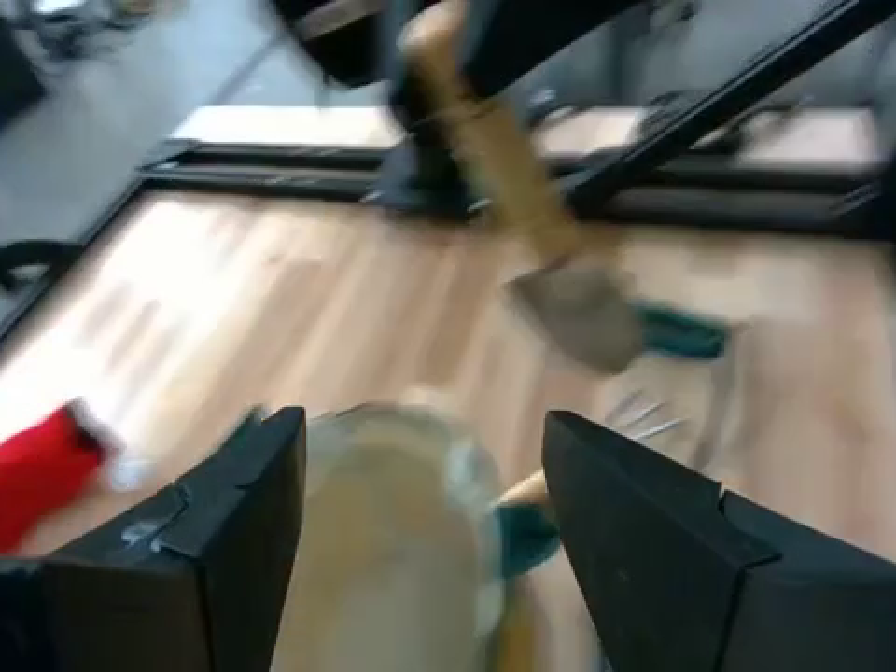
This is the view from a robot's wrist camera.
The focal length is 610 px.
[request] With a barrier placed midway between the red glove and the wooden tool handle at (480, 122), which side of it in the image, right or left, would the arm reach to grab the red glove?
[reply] left
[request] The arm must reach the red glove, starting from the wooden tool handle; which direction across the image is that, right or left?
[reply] left
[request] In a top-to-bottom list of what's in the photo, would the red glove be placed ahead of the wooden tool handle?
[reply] no
